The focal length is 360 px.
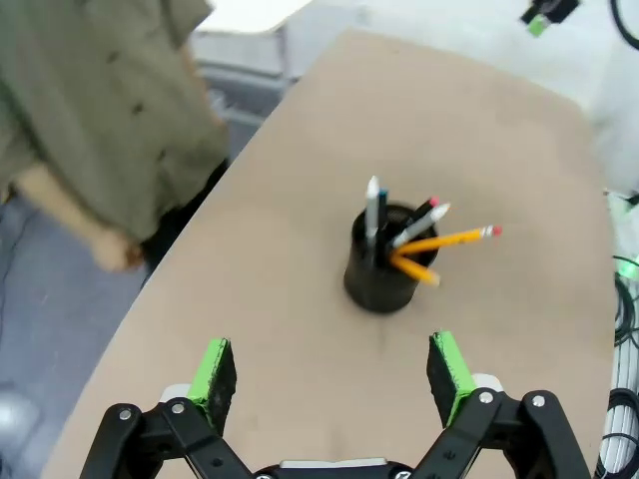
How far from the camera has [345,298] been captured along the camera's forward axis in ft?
1.30

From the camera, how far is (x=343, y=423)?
324 millimetres

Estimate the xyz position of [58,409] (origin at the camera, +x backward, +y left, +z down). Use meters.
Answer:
(-1.031, 1.006, 0.639)

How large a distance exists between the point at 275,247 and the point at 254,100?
1.69m

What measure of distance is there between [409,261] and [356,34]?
0.63m

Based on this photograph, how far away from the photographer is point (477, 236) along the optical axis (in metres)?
0.27

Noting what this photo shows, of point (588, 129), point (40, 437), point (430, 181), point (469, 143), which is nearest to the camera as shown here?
point (430, 181)

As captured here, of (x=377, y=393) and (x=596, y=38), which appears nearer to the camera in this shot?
(x=377, y=393)

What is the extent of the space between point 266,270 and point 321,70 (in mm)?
427

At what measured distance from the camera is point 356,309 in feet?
1.27

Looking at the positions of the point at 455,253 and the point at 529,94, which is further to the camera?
the point at 529,94

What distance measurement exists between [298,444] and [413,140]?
0.45 m

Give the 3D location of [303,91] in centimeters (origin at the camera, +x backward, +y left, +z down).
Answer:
(-59.2, 2.8, -26.6)

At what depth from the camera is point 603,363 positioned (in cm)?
34.0

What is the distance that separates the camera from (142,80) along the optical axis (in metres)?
0.48

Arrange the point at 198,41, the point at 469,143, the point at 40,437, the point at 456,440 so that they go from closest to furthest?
the point at 456,440, the point at 469,143, the point at 40,437, the point at 198,41

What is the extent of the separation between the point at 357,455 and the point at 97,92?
571 millimetres

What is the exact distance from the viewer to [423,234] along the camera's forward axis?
0.34 m

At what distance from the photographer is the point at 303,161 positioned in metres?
0.50

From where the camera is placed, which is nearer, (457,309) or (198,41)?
(457,309)

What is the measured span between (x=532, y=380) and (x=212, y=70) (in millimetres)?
2283

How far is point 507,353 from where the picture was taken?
356 mm

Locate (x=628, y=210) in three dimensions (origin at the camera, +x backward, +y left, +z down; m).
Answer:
(-0.637, -0.743, -0.082)
